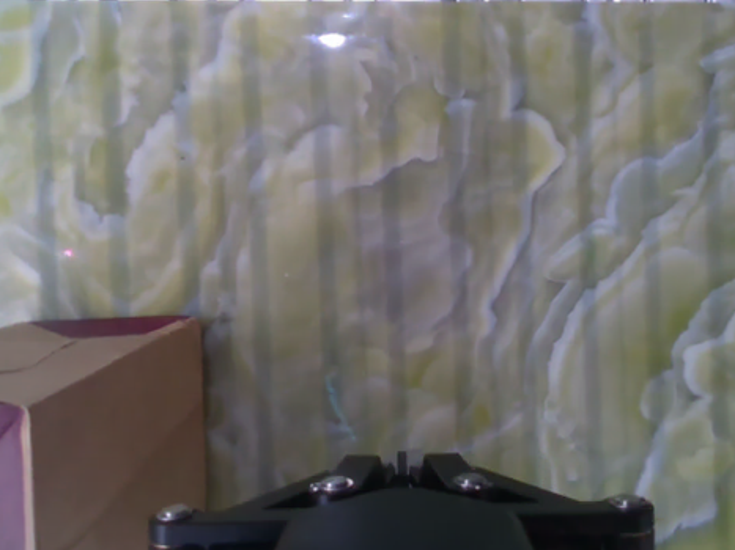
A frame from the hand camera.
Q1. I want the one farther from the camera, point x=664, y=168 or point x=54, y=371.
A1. Point x=664, y=168.

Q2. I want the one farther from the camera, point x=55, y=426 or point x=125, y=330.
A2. Point x=125, y=330.

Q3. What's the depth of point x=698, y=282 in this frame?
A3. Roughly 43.1 cm.

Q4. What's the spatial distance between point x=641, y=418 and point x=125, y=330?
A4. Roughly 30.5 cm.

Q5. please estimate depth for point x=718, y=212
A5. Roughly 43.0 cm.

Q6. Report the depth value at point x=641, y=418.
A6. Roughly 43.2 cm.

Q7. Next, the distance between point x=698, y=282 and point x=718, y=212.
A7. Roughly 4.5 cm.

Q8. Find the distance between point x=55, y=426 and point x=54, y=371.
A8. Roughly 4.6 cm.

